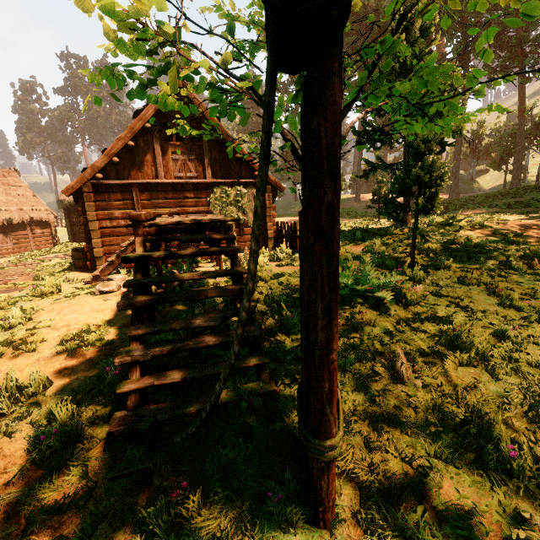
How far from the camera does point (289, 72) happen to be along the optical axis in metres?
1.53

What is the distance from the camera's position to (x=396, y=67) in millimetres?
10430

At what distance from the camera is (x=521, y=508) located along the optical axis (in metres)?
1.87

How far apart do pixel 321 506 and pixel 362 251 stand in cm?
911

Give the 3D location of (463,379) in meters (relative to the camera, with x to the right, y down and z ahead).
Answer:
(2.21, 1.25, 3.09)

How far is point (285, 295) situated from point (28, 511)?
4217 mm

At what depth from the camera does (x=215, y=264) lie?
38.0ft

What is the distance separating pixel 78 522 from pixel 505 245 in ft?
36.8

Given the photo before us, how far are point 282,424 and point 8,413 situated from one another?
3352 millimetres

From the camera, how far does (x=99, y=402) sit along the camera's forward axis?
3.35m

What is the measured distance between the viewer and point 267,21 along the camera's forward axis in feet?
4.83

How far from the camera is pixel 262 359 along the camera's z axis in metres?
3.29

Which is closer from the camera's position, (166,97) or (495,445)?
(166,97)

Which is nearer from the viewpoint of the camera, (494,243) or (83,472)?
(83,472)

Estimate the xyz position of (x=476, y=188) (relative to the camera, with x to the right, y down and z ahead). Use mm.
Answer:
(28008, -11054, 36656)

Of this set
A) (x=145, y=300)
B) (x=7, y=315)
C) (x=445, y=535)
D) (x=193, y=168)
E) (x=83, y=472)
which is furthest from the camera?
(x=193, y=168)

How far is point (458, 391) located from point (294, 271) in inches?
184

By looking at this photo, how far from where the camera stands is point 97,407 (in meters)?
3.28

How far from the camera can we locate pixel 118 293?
6.70 m

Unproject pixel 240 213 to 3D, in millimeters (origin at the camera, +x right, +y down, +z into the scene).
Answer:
(-1462, -2739, 13180)

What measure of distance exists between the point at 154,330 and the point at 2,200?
30.0 metres

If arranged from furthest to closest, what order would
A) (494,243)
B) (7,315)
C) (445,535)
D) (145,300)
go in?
(494,243), (7,315), (145,300), (445,535)

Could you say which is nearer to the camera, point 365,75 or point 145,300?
point 365,75
